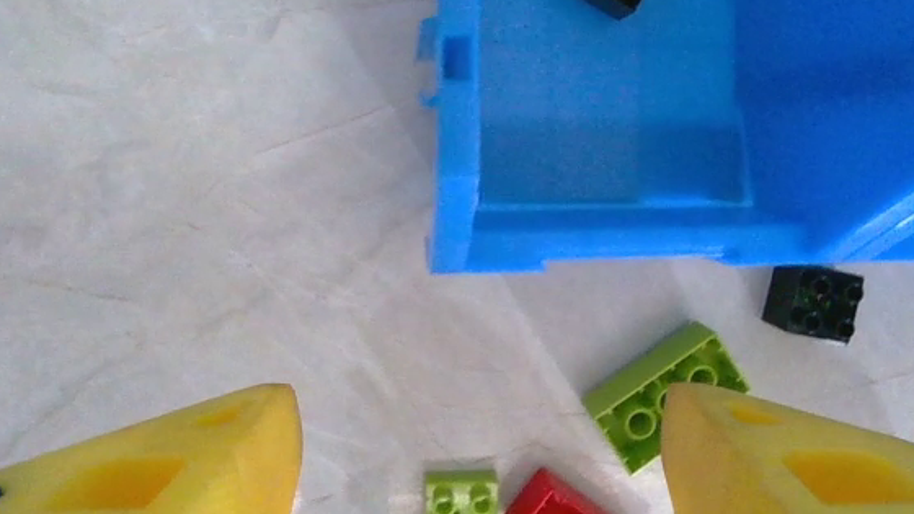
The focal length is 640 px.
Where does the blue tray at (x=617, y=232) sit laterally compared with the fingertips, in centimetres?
right by 5.0 cm

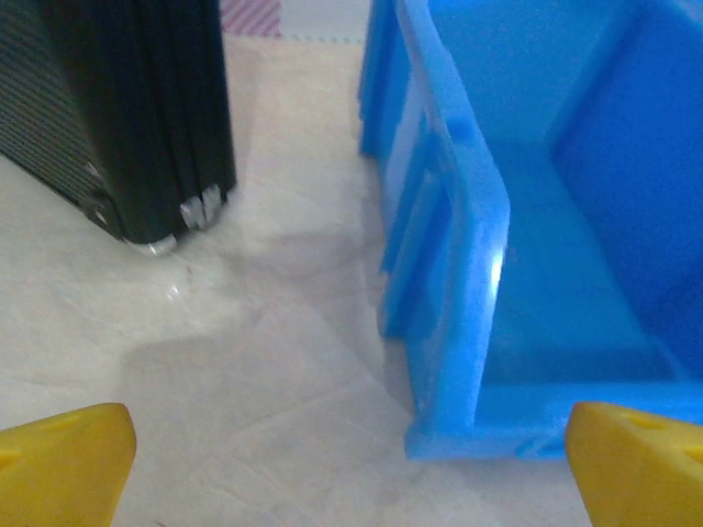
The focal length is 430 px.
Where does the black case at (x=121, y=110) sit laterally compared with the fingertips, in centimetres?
left by 7.8 cm

